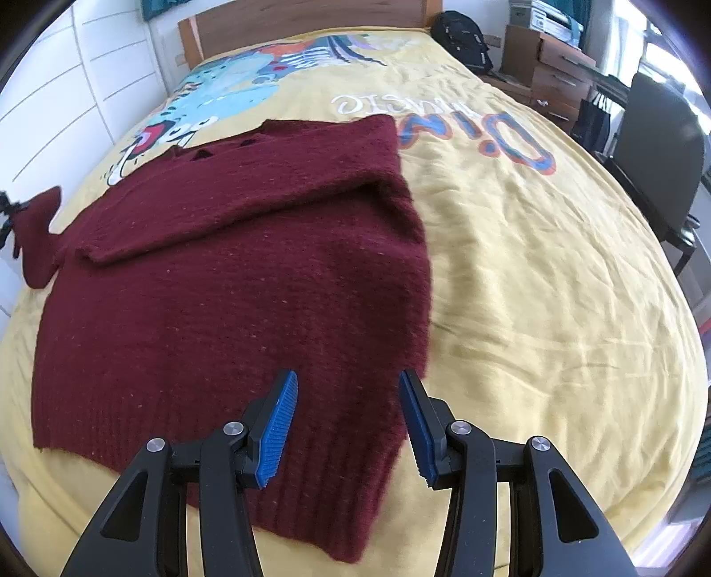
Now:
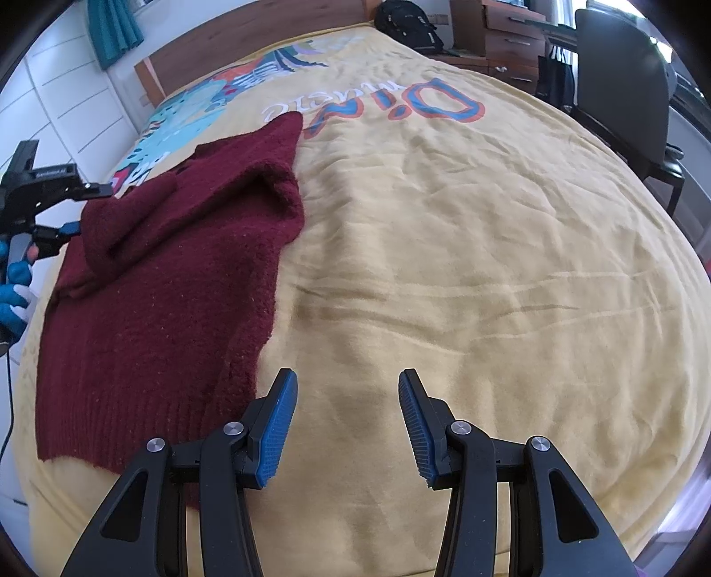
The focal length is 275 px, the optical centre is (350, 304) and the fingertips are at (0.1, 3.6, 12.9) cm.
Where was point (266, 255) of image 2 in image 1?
[423, 288]
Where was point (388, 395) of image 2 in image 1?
[508, 427]
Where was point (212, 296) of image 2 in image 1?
[334, 312]
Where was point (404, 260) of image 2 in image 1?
[518, 311]
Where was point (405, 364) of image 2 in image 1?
[517, 402]
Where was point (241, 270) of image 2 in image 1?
[382, 294]
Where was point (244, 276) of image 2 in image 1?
[389, 302]
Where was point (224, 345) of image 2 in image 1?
[360, 374]
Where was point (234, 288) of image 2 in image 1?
[370, 311]
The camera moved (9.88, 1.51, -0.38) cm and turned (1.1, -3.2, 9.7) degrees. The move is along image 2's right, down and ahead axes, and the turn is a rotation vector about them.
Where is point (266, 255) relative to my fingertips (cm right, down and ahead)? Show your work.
Same point in image 1: (423, 288)
Lens distortion: small
With the camera's turn undone = (423, 288) rotated by (-1.1, 3.2, -9.7) degrees = (436, 279)
Disparity in x = 436 − 266 = 170 px
Pixels from centre = 436 − 350 = 86 px
Depth = (focal length × move right − pixels from centre × move ahead) / disparity = (275 × 9.88 − 86 × (-0.38)) / 170 = (2717 − (-32.68)) / 170 = 2749.68 / 170 = 16.2 cm
Right of the camera ≈ -5.1 cm
Down from the camera ≈ -3.0 cm
Offset = (right, down, depth) − fingertips = (-5.1, -3.0, 16.2) − (0.1, 3.6, 12.9) = (-5.2, -6.6, 3.3) cm
Between the fingers? no
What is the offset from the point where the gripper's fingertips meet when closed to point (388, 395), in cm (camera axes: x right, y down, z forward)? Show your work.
Same point in image 1: (508, 427)
Lens distortion: too large to triangulate
Estimated depth ≈ 13.7 cm
Right of the camera ≈ 2.0 cm
Down from the camera ≈ 4.7 cm
Offset = (right, down, depth) − fingertips = (2.0, 4.7, 13.7) − (0.1, 3.6, 12.9) = (1.9, 1.1, 0.8) cm
Between the fingers? maybe
